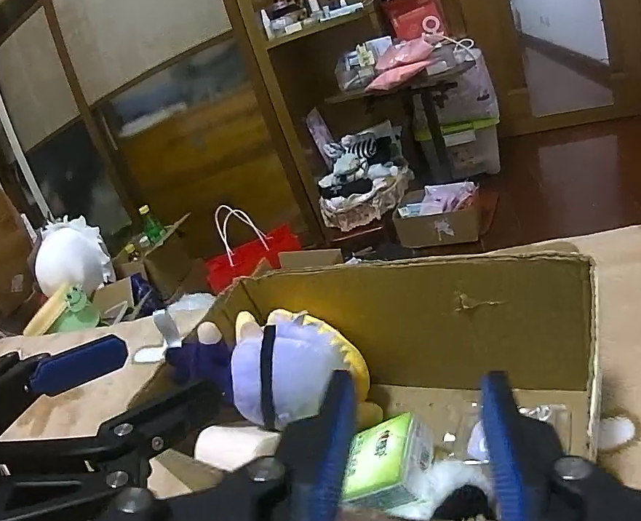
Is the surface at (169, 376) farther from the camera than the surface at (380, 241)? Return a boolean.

false

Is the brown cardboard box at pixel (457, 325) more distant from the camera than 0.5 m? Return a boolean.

false

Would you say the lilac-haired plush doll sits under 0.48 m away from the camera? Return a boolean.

true

